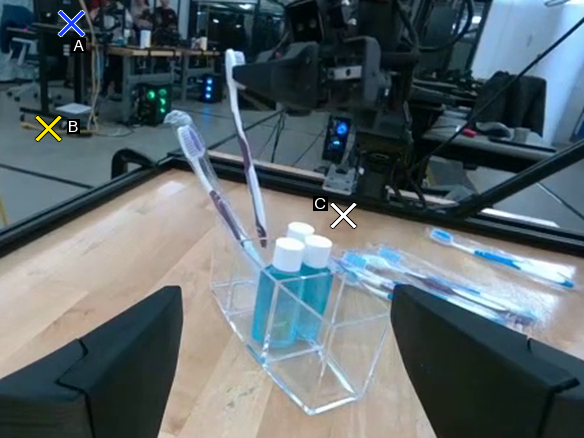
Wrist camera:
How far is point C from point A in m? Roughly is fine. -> Approximately 3.55m
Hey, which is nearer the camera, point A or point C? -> Point C
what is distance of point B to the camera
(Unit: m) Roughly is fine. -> Approximately 3.39m
